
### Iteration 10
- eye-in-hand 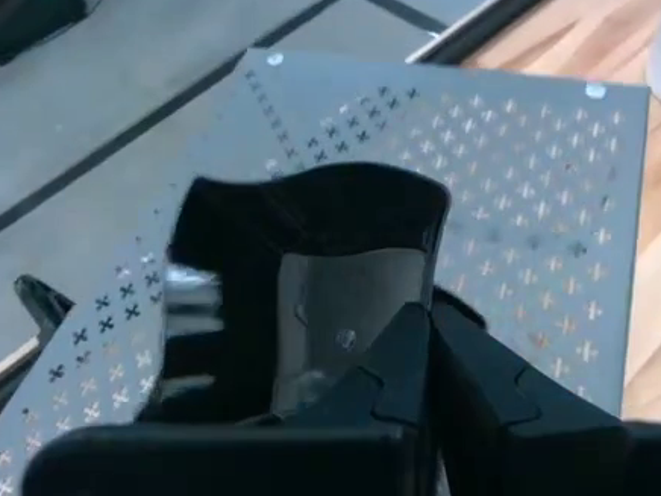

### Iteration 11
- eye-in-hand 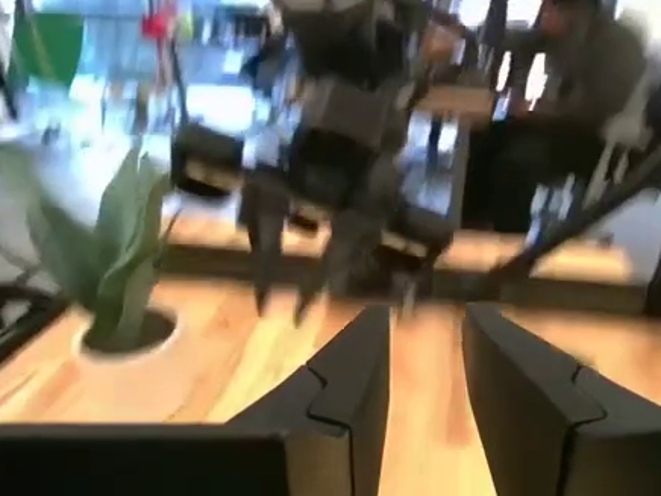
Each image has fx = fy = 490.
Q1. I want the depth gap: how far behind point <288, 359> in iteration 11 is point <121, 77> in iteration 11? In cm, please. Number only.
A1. 417.9

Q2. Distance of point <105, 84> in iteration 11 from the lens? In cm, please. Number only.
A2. 473.5

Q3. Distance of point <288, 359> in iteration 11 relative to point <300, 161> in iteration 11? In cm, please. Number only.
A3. 28.5

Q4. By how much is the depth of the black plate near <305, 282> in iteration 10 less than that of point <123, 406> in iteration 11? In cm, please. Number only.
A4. 27.0

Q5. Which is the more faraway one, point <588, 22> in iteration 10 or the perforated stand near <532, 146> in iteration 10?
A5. point <588, 22> in iteration 10

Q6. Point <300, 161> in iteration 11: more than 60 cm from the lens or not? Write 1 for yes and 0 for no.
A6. 0

